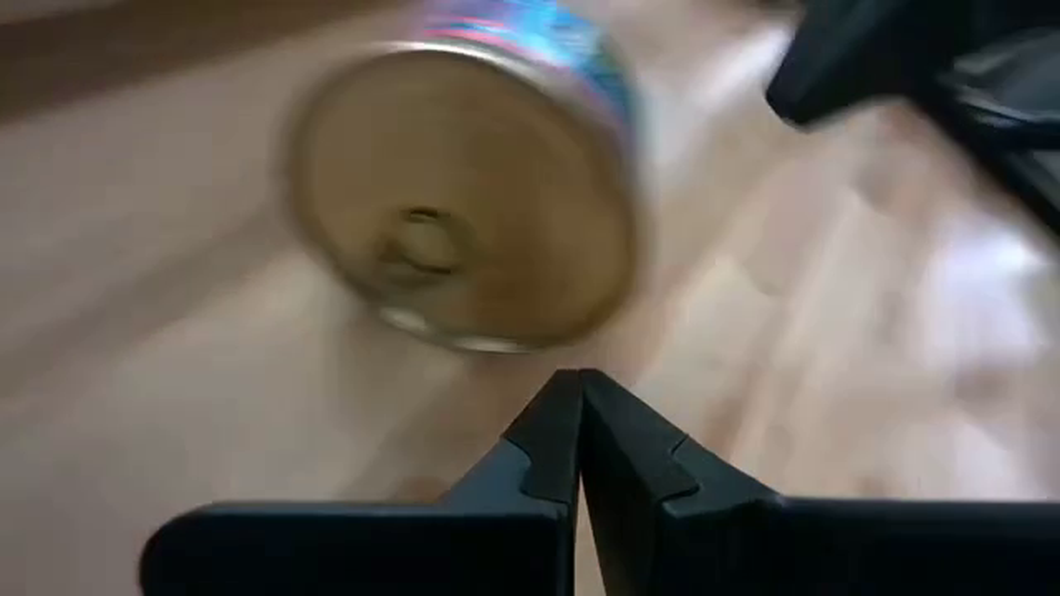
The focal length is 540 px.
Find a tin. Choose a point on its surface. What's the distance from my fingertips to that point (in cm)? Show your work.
Where the fingertips would meet: at (583, 396), depth ≈ 11.0 cm
Tin: at (464, 197), depth ≈ 11.2 cm
Forward = object depth − fingertip depth = 11.2 − 11.0 = 0.2 cm
Right of the fingertips ≈ -2.4 cm
Down from the fingertips ≈ -4.1 cm
Distance = √(forward² + right² + down²) = √(0.2² + (-2.4)² + (-4.1)²) = 4.8 cm
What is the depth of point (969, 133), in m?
0.452
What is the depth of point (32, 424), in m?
0.109
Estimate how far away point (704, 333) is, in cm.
21.0
